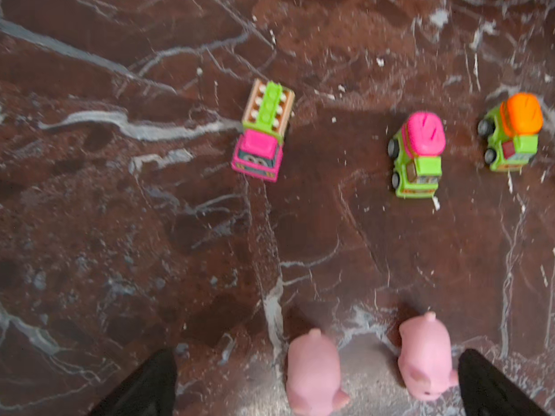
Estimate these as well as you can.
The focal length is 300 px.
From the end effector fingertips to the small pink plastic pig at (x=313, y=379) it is 8.2 cm.
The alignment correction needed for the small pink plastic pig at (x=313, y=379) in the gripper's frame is 0.2 cm to the left and 6.9 cm down.
